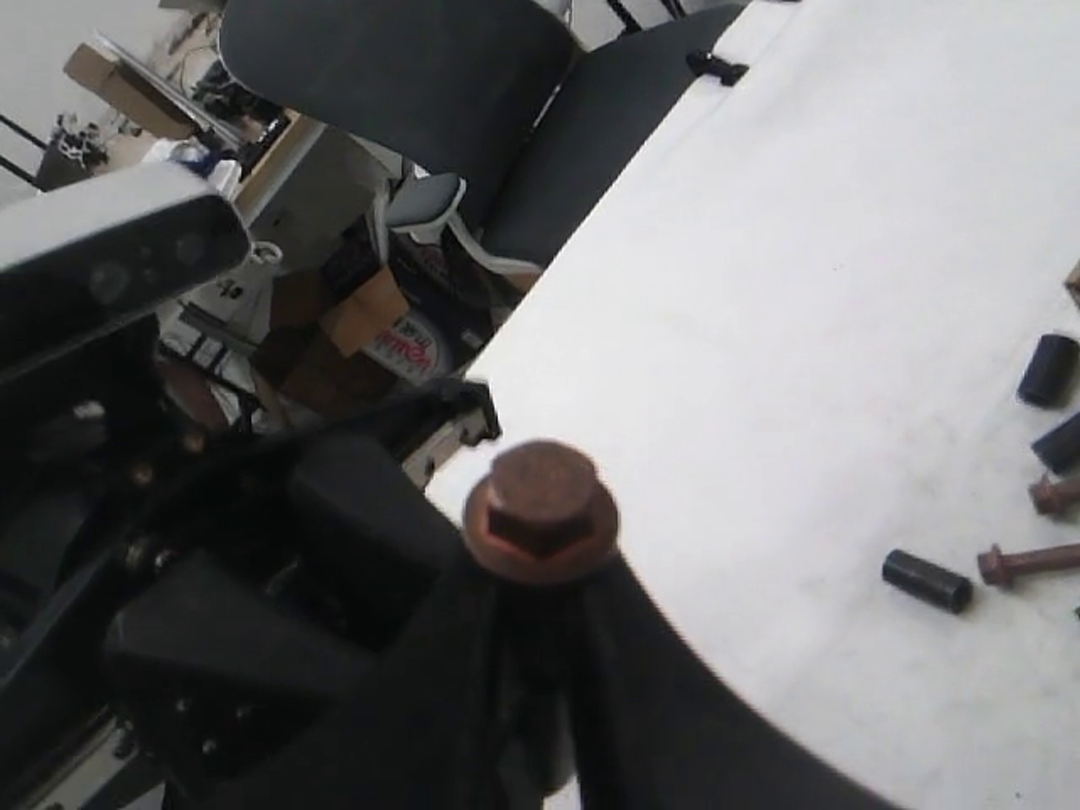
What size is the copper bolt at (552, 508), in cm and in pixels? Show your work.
Physical size ~ 1.9 cm
Opposite edges: (470, 550), (603, 484)
Size in the image = sqrt((603 - 470)**2 + (550 - 484)**2) = 148 px
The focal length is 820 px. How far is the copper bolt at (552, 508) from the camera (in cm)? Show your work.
Distance from the camera = focal length * physical size / size in the image = 820 * 1.9 / 148 = 10.5 cm
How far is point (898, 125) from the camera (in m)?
0.543
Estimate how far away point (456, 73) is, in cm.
148.9
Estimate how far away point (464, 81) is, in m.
1.499
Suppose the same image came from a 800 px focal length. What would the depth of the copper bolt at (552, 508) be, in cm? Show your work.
Distance from the camera = focal length * physical size / size in the image = 800 * 1.9 / 148 = 10.3 cm
